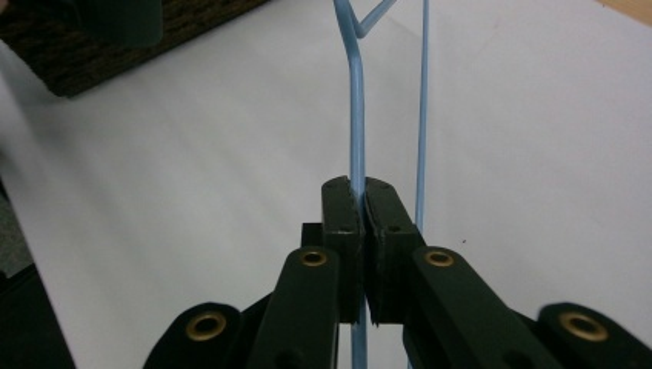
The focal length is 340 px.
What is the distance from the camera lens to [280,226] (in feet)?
0.71

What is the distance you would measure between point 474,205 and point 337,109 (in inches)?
4.79

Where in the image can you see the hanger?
[354,100]

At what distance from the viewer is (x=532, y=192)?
8.74 inches

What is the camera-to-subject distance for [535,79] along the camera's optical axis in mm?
270

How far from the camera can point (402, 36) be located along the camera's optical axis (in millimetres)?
300

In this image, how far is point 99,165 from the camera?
245mm

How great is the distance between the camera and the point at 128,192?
23.3cm

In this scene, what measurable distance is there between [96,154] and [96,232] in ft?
0.22

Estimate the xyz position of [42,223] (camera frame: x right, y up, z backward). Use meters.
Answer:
(-0.191, -0.027, -0.224)

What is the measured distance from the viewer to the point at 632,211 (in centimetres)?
21.3

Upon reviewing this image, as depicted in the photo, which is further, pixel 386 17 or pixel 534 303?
pixel 386 17

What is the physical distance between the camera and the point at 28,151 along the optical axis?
0.831ft

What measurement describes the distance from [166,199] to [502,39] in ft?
1.00

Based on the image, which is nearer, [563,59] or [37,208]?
[37,208]

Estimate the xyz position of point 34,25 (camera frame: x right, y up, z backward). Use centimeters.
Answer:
(-19.9, 10.9, -22.7)

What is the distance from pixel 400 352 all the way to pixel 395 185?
0.10m

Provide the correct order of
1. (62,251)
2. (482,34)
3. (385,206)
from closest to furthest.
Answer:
(385,206) → (62,251) → (482,34)
